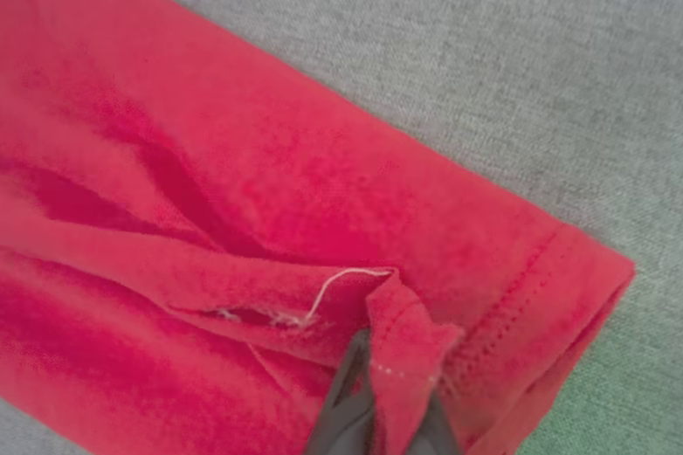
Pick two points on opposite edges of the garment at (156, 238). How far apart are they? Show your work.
Real size ≈ 12.2 cm
Edges: (50, 426), (262, 52)
Size in pixels = √((262 − 50)² + (426 − 52)²) = 430 px
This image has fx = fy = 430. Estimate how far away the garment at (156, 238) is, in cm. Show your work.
Depth = focal length × real size / size in pixels = 430 × 12.2 / 430 = 12.2 cm
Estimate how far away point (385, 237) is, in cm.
10.4
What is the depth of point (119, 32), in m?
0.12
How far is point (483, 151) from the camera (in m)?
0.11
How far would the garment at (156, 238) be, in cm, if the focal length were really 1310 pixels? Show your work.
Depth = focal length × real size / size in pixels = 1310 × 12.2 / 430 = 37.2 cm
